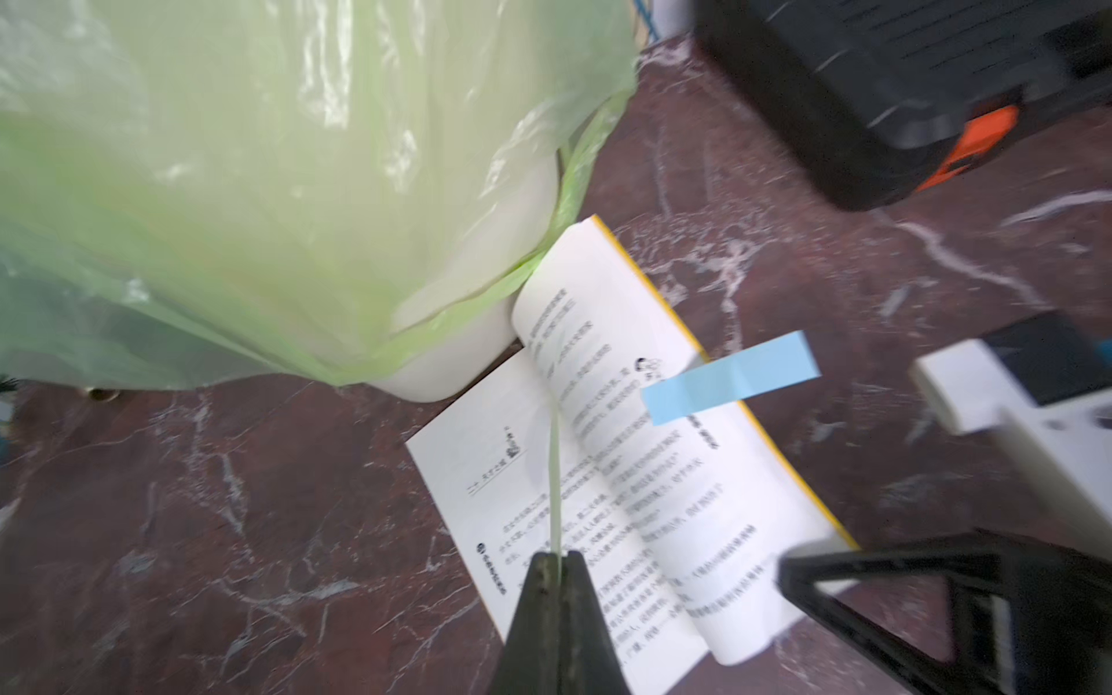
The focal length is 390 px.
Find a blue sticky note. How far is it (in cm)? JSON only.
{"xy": [731, 375], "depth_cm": 17.6}
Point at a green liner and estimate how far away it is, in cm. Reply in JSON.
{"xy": [241, 180], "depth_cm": 10.0}
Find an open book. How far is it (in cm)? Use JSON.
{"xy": [601, 458], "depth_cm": 22.0}
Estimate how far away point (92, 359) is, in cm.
10.8
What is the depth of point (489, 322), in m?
0.25
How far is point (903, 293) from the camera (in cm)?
29.3
